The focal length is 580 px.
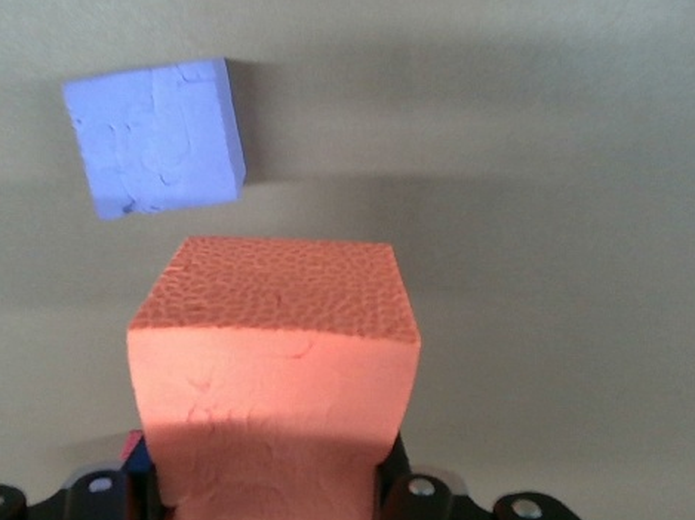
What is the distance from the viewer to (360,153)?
11.81 inches

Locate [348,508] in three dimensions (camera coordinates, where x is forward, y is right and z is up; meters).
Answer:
(0.131, 0.000, -0.056)

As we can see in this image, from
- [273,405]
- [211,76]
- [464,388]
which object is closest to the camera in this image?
[273,405]

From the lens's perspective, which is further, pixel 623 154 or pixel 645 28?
pixel 623 154

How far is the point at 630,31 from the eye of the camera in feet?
0.96

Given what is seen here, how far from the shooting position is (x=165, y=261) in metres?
0.31

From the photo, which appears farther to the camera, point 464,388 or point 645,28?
point 464,388

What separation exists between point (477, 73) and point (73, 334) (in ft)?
0.86

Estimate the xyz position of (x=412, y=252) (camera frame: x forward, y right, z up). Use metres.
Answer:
(0.324, 0.036, 0.004)

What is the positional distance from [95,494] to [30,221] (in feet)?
0.75

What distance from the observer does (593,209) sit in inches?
12.84

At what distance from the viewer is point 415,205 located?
314 millimetres

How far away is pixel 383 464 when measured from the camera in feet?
0.42

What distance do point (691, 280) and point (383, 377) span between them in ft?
0.99

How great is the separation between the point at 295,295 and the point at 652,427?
34.4cm

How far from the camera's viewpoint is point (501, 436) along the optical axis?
0.38m

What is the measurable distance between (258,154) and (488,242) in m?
0.14

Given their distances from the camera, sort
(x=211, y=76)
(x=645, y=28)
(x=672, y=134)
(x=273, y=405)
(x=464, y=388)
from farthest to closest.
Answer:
(x=464, y=388), (x=672, y=134), (x=645, y=28), (x=211, y=76), (x=273, y=405)

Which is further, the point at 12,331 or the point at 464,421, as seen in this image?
the point at 464,421

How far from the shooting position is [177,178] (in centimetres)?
23.7

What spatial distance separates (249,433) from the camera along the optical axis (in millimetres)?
122

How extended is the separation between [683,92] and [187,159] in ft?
0.84

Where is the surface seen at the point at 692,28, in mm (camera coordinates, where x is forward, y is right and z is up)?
(295, 174, 117)
